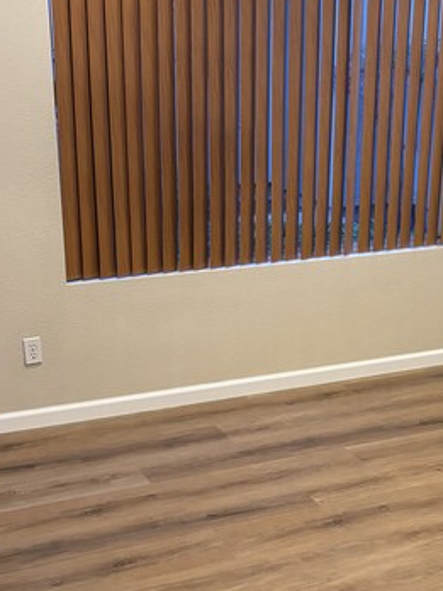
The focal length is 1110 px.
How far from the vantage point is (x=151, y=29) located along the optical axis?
440 centimetres

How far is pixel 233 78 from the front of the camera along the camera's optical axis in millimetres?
4568

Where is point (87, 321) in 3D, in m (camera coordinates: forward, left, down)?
(4.57, 0.54, 0.11)

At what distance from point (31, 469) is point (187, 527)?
2.50 feet

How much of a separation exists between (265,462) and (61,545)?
36.6 inches

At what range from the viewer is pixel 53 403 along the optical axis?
4.62 m

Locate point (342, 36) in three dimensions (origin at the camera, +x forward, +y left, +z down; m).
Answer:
(4.71, -0.51, -1.08)

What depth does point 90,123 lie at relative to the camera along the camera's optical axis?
4.40 metres

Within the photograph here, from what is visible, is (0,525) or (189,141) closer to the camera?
(0,525)

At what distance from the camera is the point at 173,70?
4.47 metres

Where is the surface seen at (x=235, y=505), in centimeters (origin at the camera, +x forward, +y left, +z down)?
(392, -5, 75)

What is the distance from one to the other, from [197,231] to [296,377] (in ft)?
2.74

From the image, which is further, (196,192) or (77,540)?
(196,192)

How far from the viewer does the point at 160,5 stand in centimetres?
439

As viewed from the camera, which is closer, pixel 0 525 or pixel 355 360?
pixel 0 525

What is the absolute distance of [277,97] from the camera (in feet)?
15.3

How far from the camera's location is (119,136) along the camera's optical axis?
4444mm

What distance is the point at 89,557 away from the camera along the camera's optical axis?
3.59 m

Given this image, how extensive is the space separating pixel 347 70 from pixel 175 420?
164 centimetres

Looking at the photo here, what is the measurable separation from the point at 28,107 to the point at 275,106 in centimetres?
101

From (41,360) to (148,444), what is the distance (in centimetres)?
54
